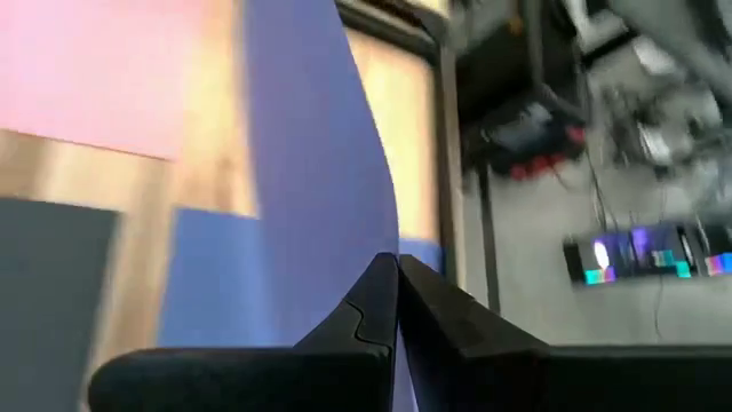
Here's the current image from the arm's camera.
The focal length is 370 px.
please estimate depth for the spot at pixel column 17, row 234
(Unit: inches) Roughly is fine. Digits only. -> 11
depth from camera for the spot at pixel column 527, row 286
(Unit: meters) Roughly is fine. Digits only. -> 1.70
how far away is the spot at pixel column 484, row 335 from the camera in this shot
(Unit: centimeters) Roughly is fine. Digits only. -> 6
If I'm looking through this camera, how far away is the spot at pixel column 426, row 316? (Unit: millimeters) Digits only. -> 74
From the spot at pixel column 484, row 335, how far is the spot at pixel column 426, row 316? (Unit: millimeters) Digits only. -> 15
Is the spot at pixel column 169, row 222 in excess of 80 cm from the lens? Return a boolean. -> False
